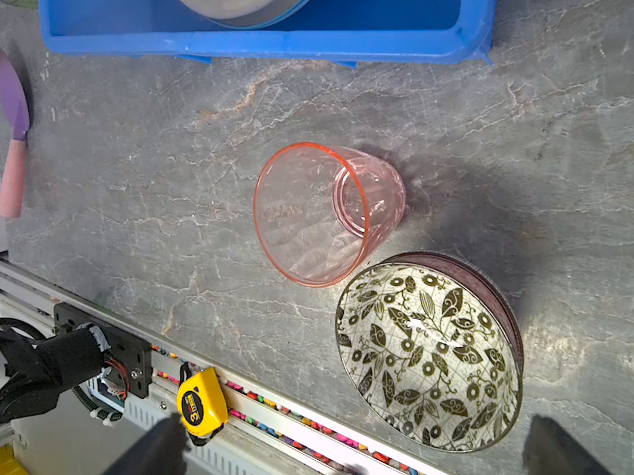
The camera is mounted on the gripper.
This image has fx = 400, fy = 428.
the leaf-patterned bowl at pixel (429, 343) left or right of hand = right
the leaf-patterned bowl at pixel (429, 343) ahead of fingertips along the approach axis = 155 millimetres
